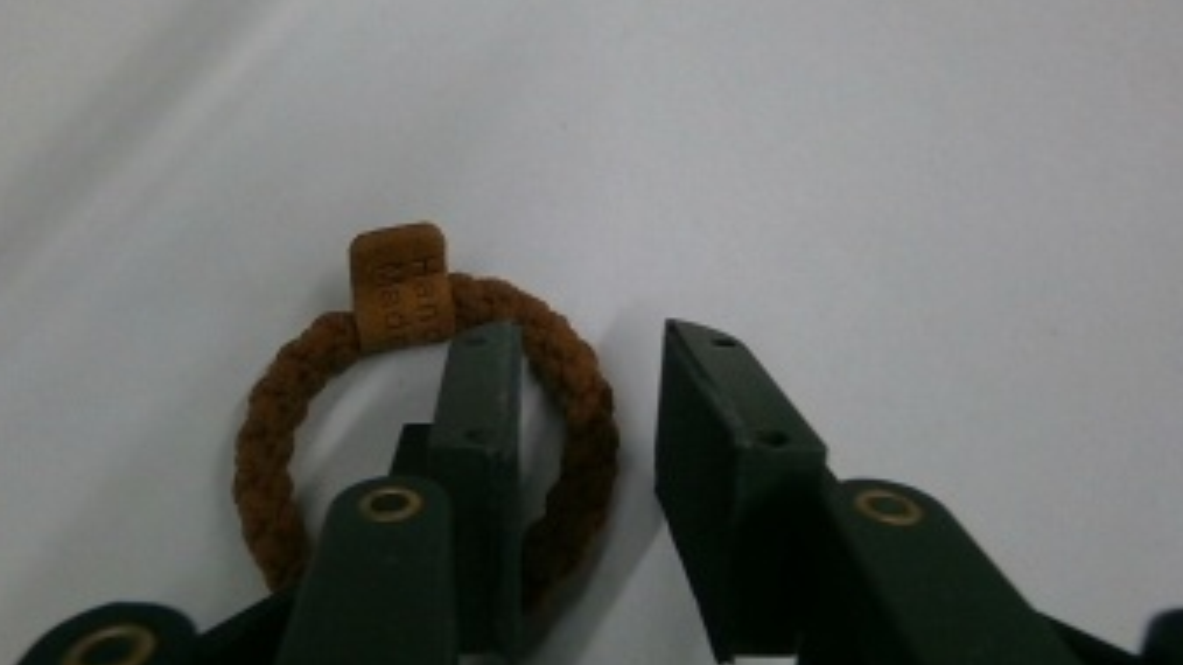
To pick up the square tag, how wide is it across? Roughly 15 millimeters.
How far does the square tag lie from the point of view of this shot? Depth: 114 millimeters.
